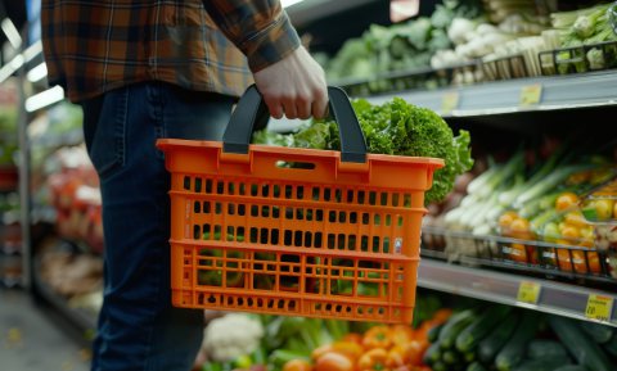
Camera distance of the shirt cuff seen at (271,44) (m)? Digits only.
=> 1.39
Camera-to-orange shopping basket seen at (296,222) range (m)? Digits only.
=> 1.38
The spot at pixel (142,66) or the spot at pixel (450,256), farther from camera?
=> spot at pixel (450,256)
Range to the kale bunch seen at (396,139) (m)? Digits only.
=> 1.50
